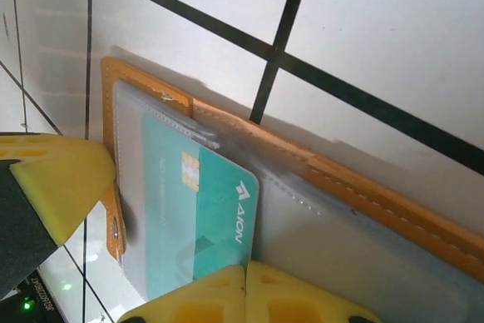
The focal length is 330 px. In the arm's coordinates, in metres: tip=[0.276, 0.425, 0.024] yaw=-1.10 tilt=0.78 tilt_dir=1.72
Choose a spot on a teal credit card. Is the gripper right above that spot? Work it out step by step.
Teal credit card: pixel (200, 196)
Going straight down, the gripper lands at: (269, 266)
Offset right in the image ~ -0.017 m
Offset up in the image ~ 0.021 m
Image right, in the arm's axes = (cos(yaw), sin(yaw)) = (cos(-1.10), sin(-1.10)) = (0.454, -0.891)
Image up, in the arm's axes = (-sin(yaw), cos(yaw)) = (0.891, 0.454)
Move = offset right * image right + offset up * image up = -0.017 * (0.454, -0.891) + 0.021 * (0.891, 0.454) = (0.011, 0.025) m
Goal = tip + move = (0.276, 0.425) + (0.011, 0.025) = (0.287, 0.450) m
Length of the move = sqrt(0.011**2 + 0.025**2) = 0.027 m
Lined up (within 0.02 m)? 0.027 >= 0.02, so no
